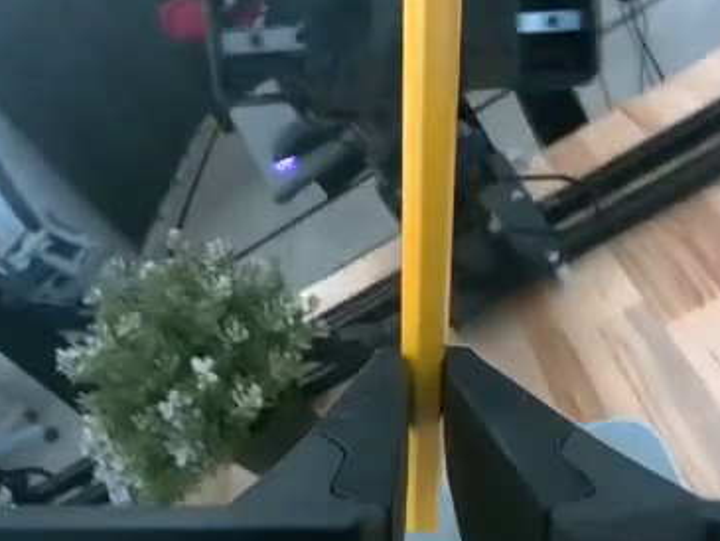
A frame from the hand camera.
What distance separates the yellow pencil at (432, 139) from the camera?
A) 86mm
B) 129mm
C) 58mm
A
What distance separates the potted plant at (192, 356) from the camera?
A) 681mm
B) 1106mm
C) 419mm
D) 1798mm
C
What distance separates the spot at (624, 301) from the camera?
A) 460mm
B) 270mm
A
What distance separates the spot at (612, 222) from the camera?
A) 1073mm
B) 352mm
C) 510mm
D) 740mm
C
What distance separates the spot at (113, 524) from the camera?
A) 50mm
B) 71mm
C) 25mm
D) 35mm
D
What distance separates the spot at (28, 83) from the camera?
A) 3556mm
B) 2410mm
A
